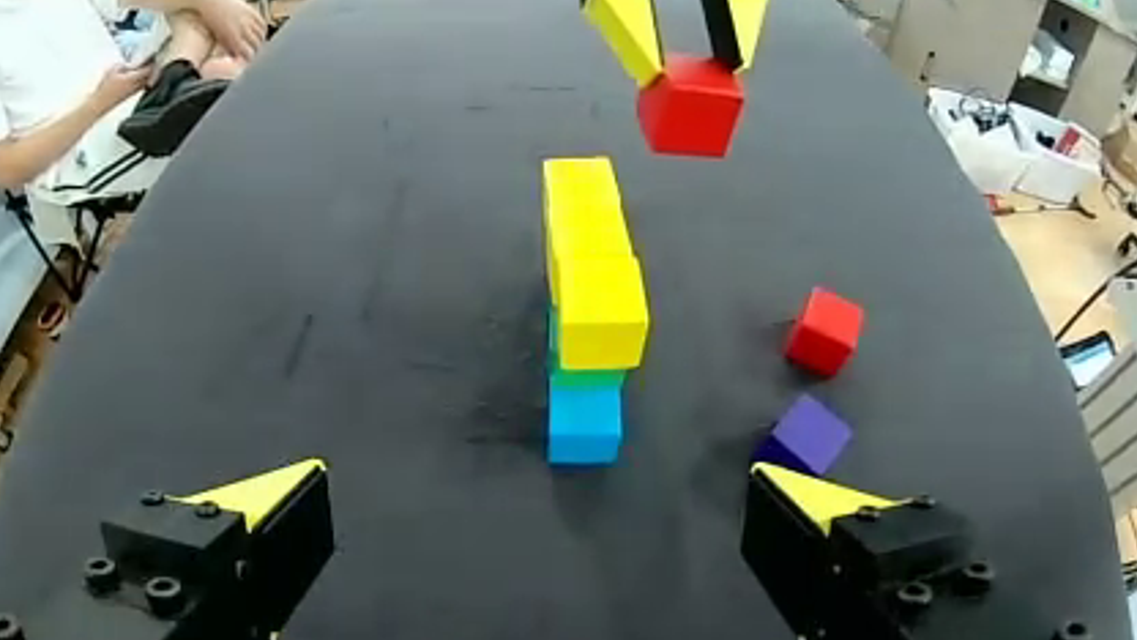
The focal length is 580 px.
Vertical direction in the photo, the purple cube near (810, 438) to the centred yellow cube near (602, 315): up.
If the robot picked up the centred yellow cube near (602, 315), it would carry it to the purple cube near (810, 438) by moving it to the right in the frame.
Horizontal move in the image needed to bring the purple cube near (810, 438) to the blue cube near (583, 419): left.
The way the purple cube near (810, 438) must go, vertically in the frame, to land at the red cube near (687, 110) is up.
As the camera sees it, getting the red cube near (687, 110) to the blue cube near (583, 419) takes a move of 0.04 meters to the left, 0.12 meters down and 0.03 meters forward.
